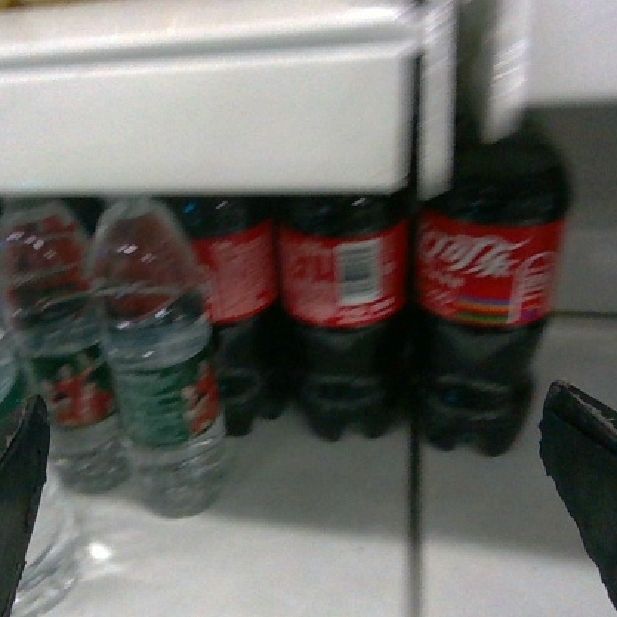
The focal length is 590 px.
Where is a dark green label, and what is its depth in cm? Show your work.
Pixel: (169, 406)
Edge pixels: (121, 416), (217, 389)
Apparent span = sqrt((217 - 121)^2 + (416 - 389)^2) = 100 px
Real span: about 5.5 cm
Depth = focal length * real span / apparent span = 590 * 5.5 / 100 = 32.5 cm
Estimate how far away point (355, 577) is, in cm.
31.7
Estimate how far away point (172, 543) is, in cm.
34.6
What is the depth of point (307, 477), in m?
0.380
